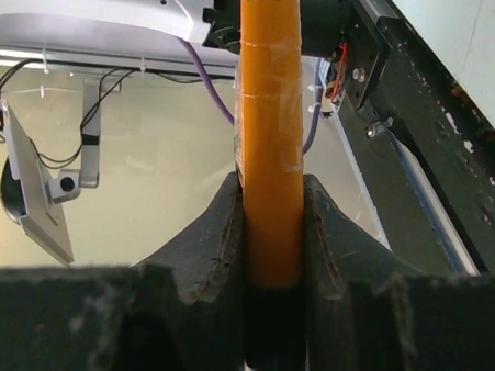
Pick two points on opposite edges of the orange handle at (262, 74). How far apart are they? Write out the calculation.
Real span ~ 1.3 cm
Opposite edges: (240, 74), (301, 74)
Apparent span = 301 - 240 = 61 px
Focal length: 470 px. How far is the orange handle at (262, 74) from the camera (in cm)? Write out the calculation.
Distance = focal length * real span / apparent span = 470 * 1.3 / 61 = 10.0 cm
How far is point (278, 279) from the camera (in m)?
0.10
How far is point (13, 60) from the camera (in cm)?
76.9
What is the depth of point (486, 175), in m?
0.28
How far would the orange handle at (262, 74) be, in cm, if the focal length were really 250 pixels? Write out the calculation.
Distance = focal length * real span / apparent span = 250 * 1.3 / 61 = 5.3 cm
